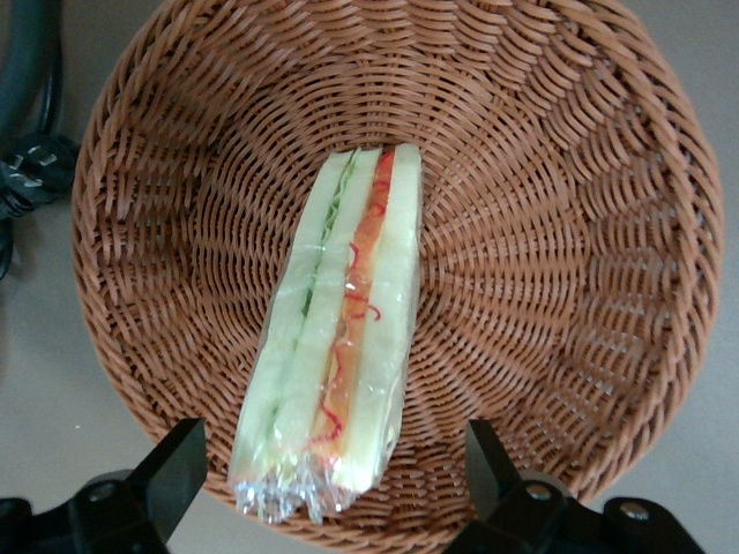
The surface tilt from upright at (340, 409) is 49°.
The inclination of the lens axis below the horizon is 74°.
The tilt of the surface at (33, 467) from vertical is 90°.
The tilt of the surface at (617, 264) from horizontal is 64°.
